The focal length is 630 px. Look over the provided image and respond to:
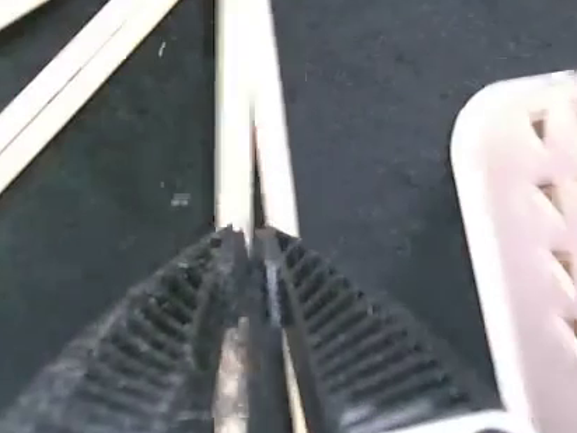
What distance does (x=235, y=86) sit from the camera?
16.7 centimetres

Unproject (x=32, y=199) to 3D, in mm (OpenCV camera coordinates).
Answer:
(-62, -4, 155)

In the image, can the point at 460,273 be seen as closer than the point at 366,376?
No

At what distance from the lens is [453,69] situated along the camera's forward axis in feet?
0.591

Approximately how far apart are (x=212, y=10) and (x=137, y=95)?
0.101ft

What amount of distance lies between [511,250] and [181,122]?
93mm

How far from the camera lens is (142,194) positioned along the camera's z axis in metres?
0.160

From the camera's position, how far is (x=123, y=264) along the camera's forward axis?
0.159 meters

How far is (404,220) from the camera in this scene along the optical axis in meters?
0.177

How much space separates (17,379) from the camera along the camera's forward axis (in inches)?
6.04

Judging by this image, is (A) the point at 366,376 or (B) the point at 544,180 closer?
(A) the point at 366,376

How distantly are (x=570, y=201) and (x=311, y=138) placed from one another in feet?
0.219

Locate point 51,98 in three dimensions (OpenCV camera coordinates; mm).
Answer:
(-58, -29, 156)

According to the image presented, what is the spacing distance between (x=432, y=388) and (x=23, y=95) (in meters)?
0.118

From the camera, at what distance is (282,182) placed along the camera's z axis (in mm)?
170

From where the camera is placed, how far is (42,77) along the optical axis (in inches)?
6.13

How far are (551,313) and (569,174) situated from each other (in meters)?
0.036

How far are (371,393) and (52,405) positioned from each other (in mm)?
44

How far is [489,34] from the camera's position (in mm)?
182

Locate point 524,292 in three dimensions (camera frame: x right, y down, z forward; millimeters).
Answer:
(61, 19, 167)

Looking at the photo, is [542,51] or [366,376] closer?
[366,376]
